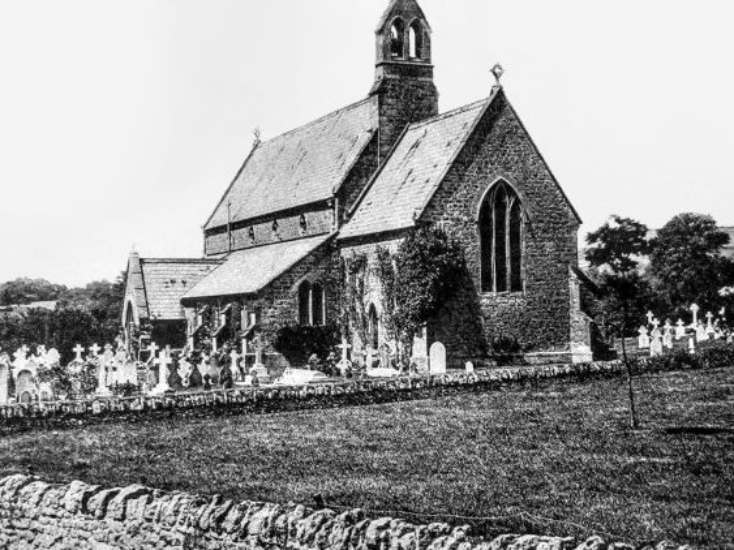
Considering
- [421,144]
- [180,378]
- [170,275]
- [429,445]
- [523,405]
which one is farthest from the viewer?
[170,275]

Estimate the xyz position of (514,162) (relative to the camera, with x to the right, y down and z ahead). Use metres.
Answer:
(5.52, -4.23, 37.65)

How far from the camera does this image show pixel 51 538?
1250 cm

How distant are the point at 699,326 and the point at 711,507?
33.0 m

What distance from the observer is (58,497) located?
41.4 ft

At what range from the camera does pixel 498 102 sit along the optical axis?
3756 centimetres

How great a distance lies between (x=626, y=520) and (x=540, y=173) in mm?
27842

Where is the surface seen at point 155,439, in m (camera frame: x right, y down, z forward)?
(-4.16, 3.25, 19.73)

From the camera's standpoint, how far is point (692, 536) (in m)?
10.5

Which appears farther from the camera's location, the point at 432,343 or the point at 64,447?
the point at 432,343

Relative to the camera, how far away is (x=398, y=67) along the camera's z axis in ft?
140

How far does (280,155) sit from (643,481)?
4118cm

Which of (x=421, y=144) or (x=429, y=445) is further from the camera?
(x=421, y=144)

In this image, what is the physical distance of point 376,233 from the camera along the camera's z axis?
38123mm

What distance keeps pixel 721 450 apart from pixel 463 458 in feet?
12.9

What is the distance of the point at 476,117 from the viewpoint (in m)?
37.0

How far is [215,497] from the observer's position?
11114mm

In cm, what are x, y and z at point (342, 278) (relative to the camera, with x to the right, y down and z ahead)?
(-101, 13, 4071)

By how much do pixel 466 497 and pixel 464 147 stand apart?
82.3 ft

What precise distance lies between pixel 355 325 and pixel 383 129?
896 centimetres

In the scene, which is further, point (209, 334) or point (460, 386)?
point (209, 334)

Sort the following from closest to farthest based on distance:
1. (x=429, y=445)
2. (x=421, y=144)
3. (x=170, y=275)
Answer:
(x=429, y=445)
(x=421, y=144)
(x=170, y=275)

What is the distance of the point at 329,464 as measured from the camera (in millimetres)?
16114
